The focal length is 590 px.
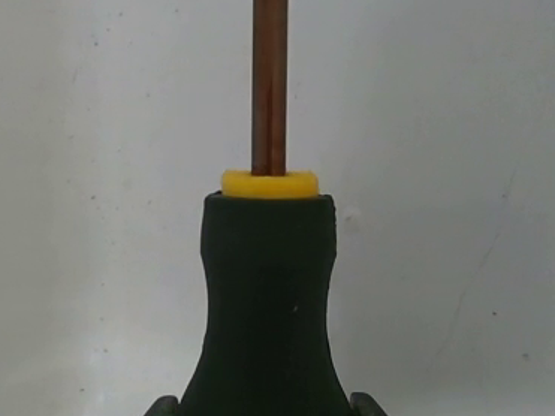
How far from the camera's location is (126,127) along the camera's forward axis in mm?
143

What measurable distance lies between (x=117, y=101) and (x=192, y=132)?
0.072 ft

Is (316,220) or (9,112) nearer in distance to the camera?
(316,220)

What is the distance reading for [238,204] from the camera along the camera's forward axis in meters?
0.077

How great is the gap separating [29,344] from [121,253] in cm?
3.1

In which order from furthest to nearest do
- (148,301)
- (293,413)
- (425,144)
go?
(148,301)
(425,144)
(293,413)

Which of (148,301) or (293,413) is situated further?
(148,301)

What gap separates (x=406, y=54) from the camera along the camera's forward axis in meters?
0.123

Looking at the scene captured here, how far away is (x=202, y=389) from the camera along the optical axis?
77 millimetres

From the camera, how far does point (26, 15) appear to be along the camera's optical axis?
0.441ft

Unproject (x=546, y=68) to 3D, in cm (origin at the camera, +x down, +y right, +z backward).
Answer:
(-2.7, 5.2, -11.6)

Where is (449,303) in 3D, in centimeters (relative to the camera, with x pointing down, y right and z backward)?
(2.0, 3.6, -12.3)

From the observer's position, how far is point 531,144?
0.384ft

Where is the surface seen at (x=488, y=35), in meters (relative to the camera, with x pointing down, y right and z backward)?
(-0.034, 0.042, -0.118)

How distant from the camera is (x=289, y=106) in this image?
131 millimetres

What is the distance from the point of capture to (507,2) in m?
0.117

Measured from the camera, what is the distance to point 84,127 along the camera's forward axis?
0.145 metres

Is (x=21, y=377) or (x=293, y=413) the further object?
(x=21, y=377)

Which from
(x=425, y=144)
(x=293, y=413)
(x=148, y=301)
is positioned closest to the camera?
(x=293, y=413)

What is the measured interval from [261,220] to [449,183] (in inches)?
2.34

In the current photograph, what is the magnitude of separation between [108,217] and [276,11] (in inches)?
3.10

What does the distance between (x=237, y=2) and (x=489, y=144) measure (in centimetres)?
6.3

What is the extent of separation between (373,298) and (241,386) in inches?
2.29
